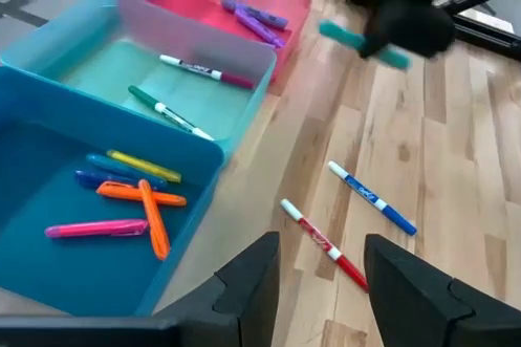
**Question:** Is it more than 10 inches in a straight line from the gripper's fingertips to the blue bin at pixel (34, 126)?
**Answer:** Yes.

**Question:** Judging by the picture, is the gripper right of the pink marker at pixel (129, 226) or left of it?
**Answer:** Right.

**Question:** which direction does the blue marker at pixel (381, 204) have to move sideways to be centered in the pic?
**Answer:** Left.

